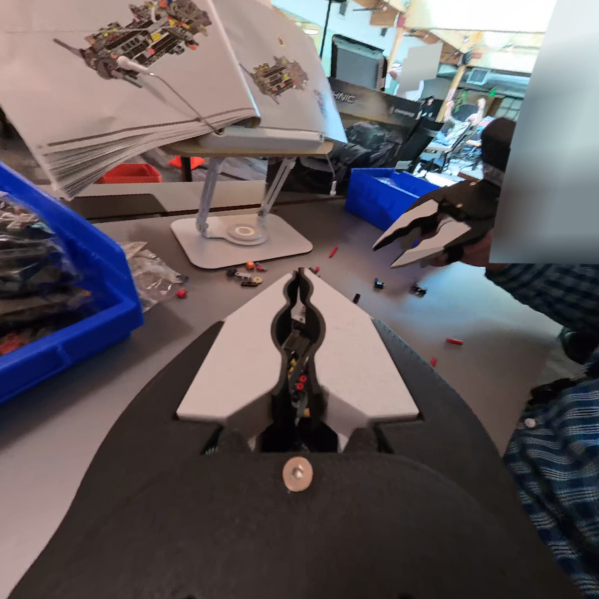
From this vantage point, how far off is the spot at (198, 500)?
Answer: approximately 4.6 cm
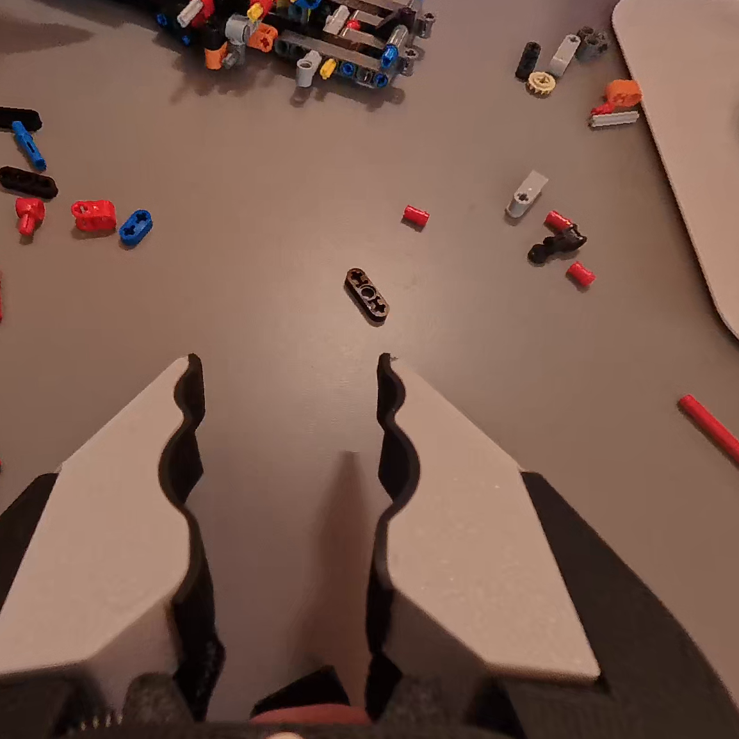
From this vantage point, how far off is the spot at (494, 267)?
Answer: approximately 22.2 cm
